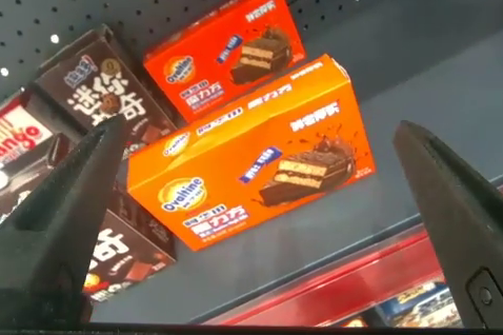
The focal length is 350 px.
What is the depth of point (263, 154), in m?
0.249
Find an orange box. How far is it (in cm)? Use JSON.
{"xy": [239, 45], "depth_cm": 39.8}
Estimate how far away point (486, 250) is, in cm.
7.7
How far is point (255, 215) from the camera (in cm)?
29.4
